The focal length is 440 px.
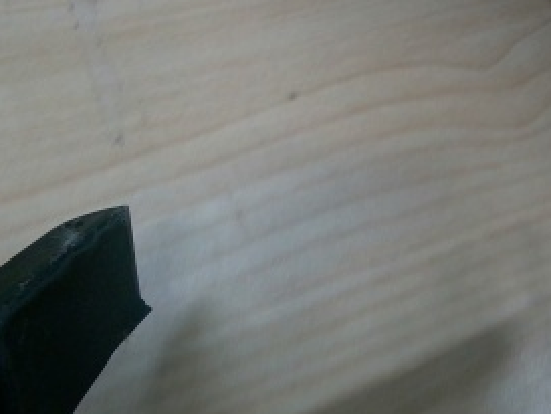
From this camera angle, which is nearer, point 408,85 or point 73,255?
point 73,255

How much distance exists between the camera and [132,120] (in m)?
0.140

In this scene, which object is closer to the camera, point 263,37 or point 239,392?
point 239,392

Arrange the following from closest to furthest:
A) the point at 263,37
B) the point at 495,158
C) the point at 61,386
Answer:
the point at 61,386
the point at 495,158
the point at 263,37

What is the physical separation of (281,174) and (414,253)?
0.143 feet

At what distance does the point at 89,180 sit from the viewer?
131 millimetres

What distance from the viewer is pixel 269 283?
113 millimetres

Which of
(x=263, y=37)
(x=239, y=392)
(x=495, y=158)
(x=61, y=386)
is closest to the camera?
(x=61, y=386)

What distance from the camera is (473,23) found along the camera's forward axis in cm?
15.0

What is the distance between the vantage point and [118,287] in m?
0.084

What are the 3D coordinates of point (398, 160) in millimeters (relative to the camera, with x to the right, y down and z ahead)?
(36, -14, 127)

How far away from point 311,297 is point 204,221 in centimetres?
3.6

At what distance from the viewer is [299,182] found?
0.126m

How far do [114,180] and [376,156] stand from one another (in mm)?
77

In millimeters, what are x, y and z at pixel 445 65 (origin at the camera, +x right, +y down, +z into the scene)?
(57, -47, 142)

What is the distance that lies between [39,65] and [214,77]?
0.196 ft

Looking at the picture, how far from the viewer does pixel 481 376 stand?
10.0 centimetres

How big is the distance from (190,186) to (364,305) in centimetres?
5.9

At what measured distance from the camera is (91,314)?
3.02 inches

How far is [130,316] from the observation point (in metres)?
0.096

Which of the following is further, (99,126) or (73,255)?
(99,126)

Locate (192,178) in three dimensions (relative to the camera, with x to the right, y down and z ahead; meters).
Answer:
(-0.024, -0.008, 0.129)

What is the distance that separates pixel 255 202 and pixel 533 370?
0.082 meters
